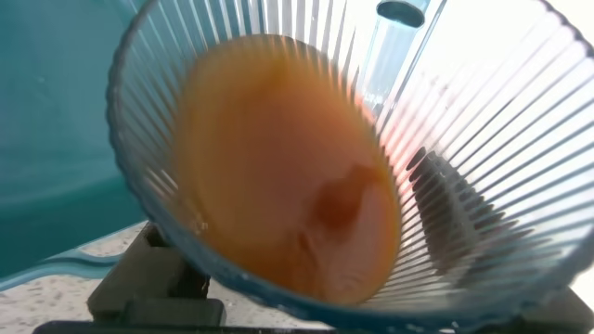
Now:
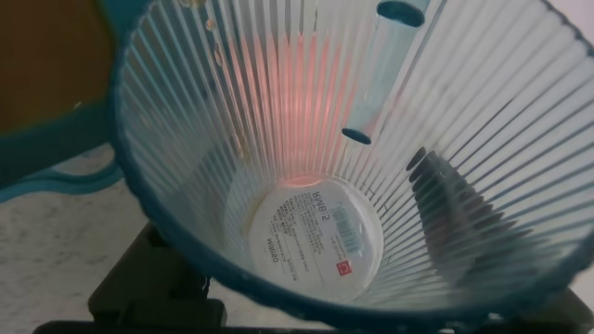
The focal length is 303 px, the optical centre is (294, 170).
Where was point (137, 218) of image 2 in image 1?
hidden
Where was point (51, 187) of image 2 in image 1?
[70, 269]
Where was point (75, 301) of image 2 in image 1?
out of view
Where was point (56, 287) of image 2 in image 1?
out of view
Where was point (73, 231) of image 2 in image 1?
hidden
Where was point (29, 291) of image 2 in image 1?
out of view
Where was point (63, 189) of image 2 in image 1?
[82, 272]
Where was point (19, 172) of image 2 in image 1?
[52, 246]
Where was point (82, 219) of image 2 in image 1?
hidden
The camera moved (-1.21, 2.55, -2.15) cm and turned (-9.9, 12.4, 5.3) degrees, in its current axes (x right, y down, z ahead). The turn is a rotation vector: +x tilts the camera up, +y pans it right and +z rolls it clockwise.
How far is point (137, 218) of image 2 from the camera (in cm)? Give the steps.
In image 1: hidden, so can't triangulate
Depth by eye: about 24.8 cm
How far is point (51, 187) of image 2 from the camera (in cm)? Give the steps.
In image 1: (70, 269)
Lens distortion: small
Without the rotation = (70, 269) rotated by (9.9, -12.4, -5.3) degrees = (-26, 254)
Disparity in x = -26 - 51 = -77 px
Pixels from centre = -26 - 294 = -320 px
Depth = (focal length * move right - pixels from centre * move ahead) / disparity = (303 * (-1.21) - (-320) * (-2.15)) / (-77) = (-366.63 - 688) / (-77) = -1054.63 / (-77) = 13.7 cm
